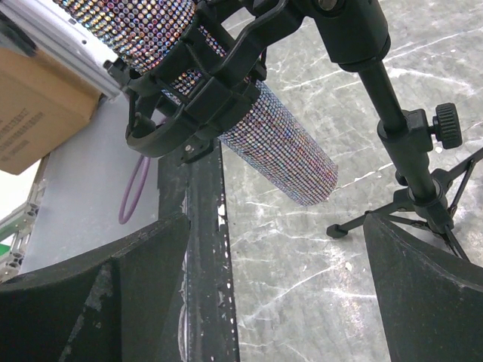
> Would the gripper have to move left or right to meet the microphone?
Left
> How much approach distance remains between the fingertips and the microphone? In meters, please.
0.057 m
